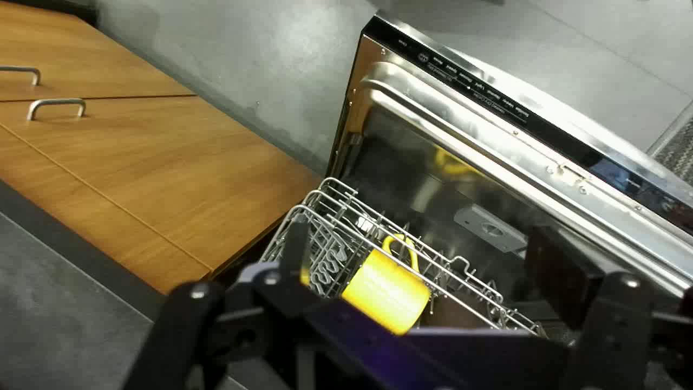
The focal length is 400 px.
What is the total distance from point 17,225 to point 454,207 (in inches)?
21.96

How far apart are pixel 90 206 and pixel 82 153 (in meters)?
0.150

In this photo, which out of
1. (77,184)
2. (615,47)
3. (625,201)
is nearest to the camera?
(625,201)

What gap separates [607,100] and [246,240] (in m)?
1.010

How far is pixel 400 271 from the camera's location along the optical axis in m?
0.556

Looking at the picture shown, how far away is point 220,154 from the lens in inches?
36.99

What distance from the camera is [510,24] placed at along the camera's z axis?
3.522 feet

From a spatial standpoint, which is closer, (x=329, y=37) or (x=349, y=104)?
(x=349, y=104)

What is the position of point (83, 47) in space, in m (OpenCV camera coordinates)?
(-0.694, -0.388, 1.046)

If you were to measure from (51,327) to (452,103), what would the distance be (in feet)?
1.728

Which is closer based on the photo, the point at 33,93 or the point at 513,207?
the point at 513,207

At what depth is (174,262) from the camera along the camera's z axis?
1.756 ft

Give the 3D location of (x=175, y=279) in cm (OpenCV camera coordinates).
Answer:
(-21.9, 10.8, 50.8)

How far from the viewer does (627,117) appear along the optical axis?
1065mm

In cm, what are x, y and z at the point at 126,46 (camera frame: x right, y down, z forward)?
(-73.6, -49.7, 133.1)

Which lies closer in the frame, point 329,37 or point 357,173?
point 357,173

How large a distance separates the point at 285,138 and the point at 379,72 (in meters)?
0.832

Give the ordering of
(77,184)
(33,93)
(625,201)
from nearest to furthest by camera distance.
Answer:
(625,201), (77,184), (33,93)

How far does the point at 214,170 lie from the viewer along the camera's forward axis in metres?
0.843

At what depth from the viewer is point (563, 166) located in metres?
0.462

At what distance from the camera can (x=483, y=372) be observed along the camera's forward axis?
0.083 m

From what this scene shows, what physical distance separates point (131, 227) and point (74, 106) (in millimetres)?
373

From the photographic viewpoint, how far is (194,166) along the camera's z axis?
2.671 ft
